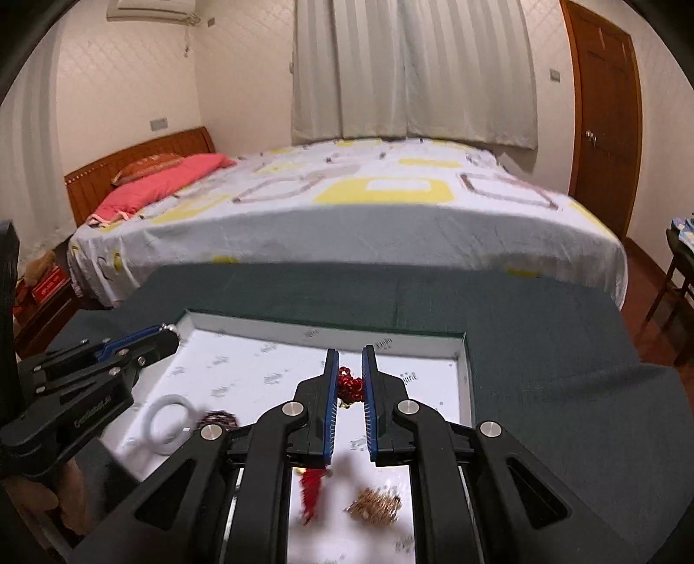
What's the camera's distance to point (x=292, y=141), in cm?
Close to 170.3 cm.
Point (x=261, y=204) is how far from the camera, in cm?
Maybe 52.4 cm.
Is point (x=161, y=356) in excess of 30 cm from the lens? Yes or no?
no
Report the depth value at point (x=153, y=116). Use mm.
Roughly 1208 mm from the viewpoint.
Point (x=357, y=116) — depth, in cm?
Roughly 144.5 cm from the viewpoint.
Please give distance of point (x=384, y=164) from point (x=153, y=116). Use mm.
Roughly 1827 mm in a straight line.
